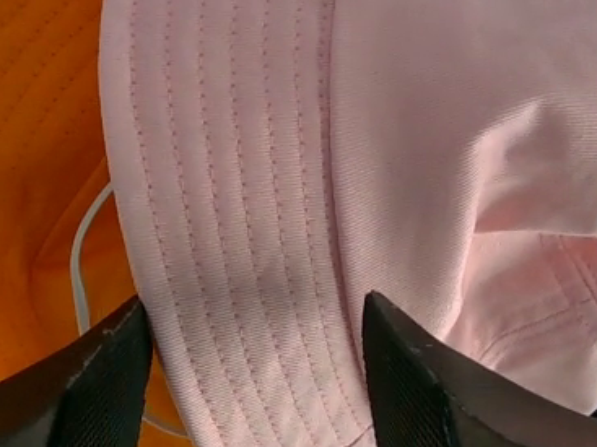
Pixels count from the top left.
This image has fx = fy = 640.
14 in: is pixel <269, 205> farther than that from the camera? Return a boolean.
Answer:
false
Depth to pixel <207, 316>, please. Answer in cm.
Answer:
roughly 14.6 cm
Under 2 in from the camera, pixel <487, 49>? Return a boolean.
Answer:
false
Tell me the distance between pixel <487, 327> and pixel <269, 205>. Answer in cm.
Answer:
roughly 9.2 cm
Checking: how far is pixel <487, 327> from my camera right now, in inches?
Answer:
roughly 7.8 in
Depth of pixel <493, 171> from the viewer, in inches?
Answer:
roughly 6.1 in
